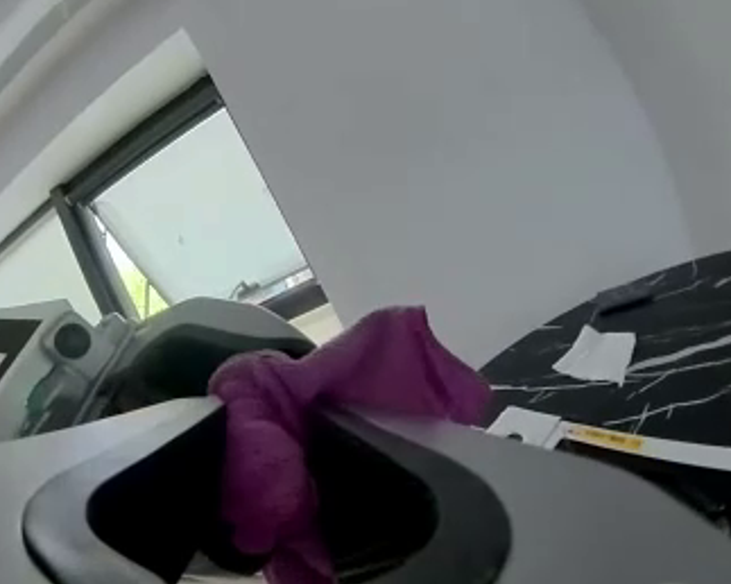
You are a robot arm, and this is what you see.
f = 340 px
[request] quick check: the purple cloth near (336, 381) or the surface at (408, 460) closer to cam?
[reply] surface at (408, 460)
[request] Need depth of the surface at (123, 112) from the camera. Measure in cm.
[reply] 97.9
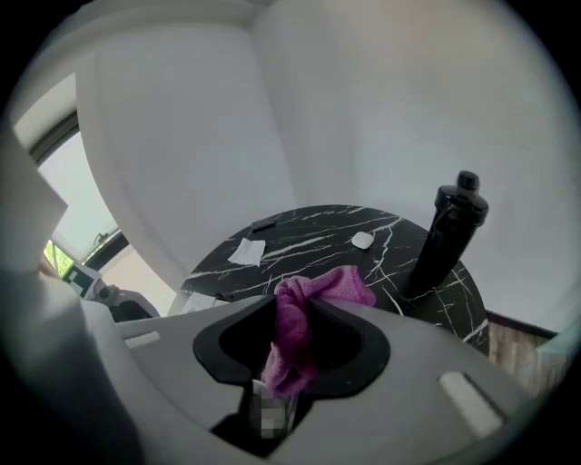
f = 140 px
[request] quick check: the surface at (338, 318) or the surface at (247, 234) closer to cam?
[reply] surface at (338, 318)
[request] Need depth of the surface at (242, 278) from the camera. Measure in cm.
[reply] 34.5
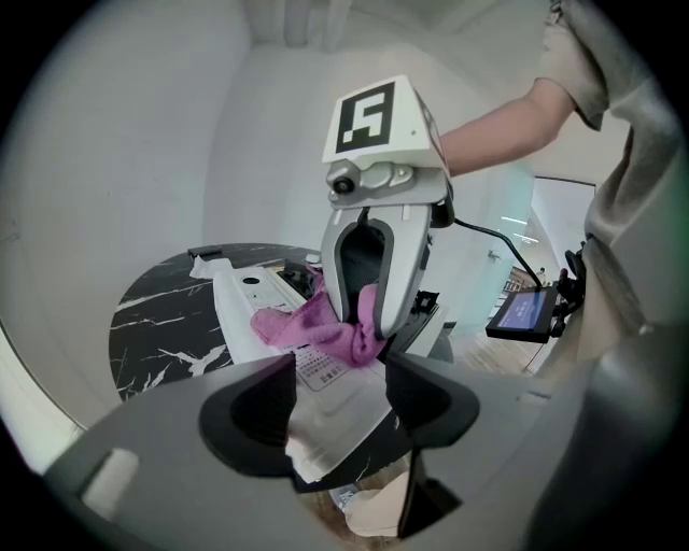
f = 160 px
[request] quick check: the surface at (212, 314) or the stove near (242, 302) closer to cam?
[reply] stove near (242, 302)
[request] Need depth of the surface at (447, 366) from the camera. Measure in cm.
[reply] 5.2
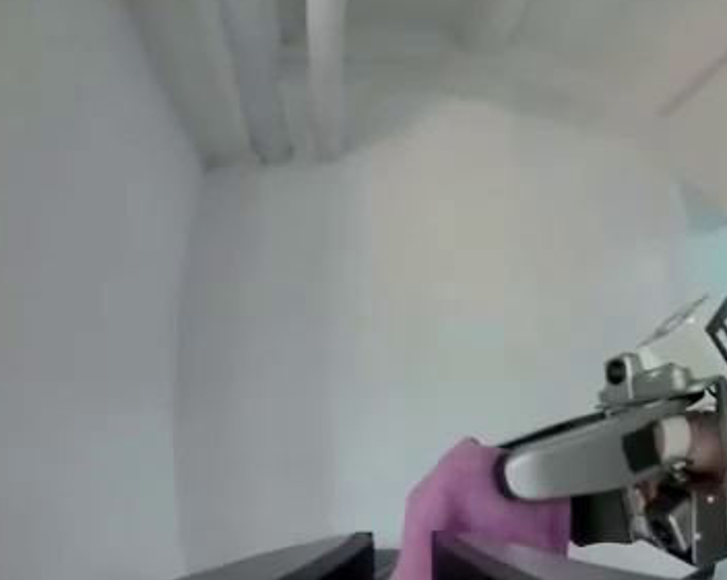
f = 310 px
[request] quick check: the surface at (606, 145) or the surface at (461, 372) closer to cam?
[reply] surface at (461, 372)
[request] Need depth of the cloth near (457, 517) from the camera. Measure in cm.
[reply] 10.8
